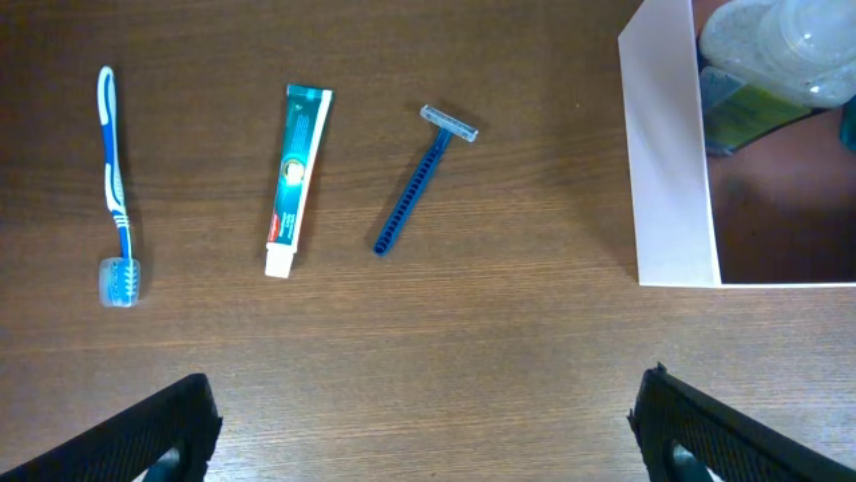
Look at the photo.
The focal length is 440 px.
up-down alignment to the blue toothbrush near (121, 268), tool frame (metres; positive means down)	0.08
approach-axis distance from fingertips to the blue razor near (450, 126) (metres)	0.25
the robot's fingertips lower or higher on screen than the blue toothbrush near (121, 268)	lower
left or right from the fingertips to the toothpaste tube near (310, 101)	left
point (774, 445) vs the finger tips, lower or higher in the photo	lower
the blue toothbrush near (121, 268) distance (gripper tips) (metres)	0.32
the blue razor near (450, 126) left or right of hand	right
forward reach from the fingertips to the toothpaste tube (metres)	0.27
